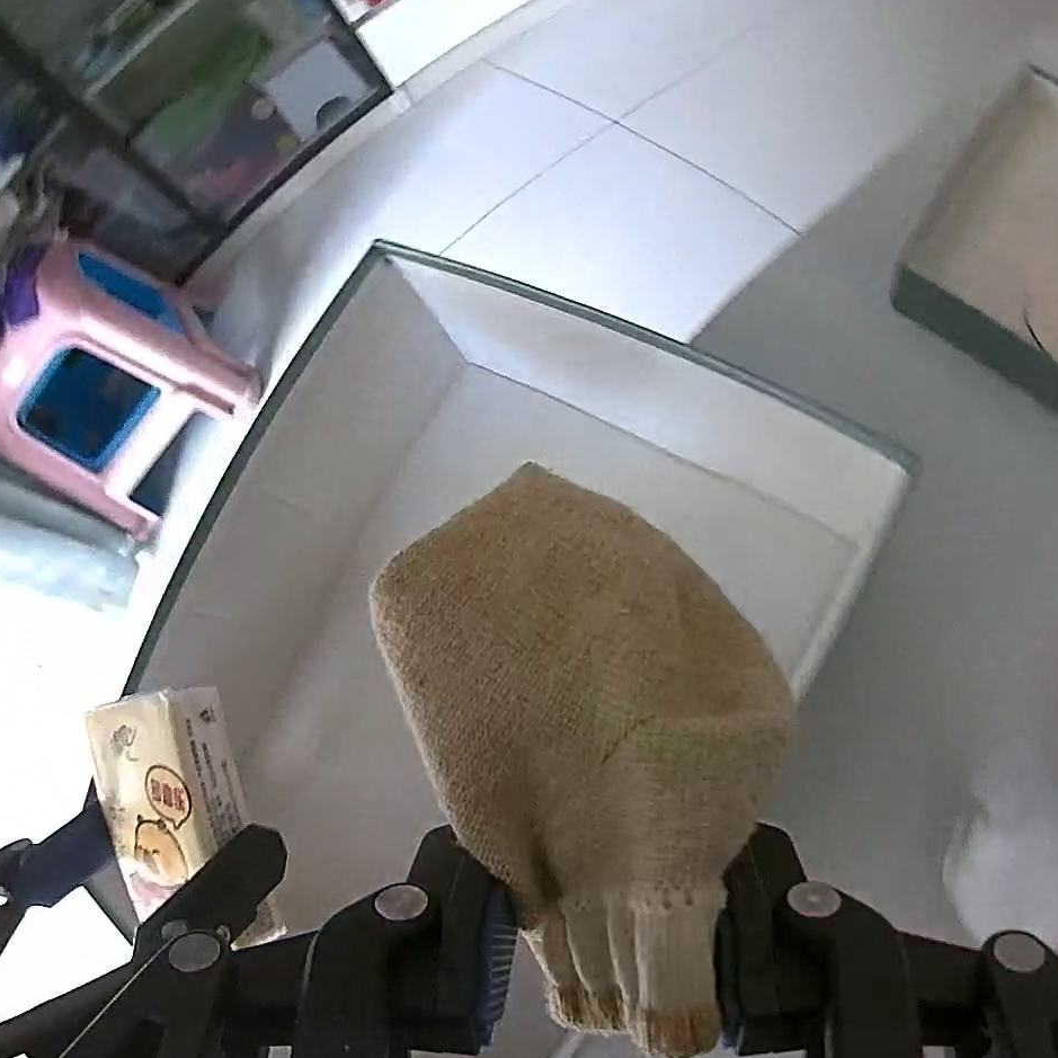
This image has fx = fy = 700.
If every pixel's y is replaced by the image height minus y, which side of the tan knitted mitt does the tissue pack land on, right or left? -> Left
Suppose we store range-from-camera for the tissue pack and the tan knitted mitt. Which gets the maximum of the two ranges, the tissue pack or the tan knitted mitt? -> The tissue pack
If this photo were rotated 180 degrees, would the tissue pack end up left of centre? -> No
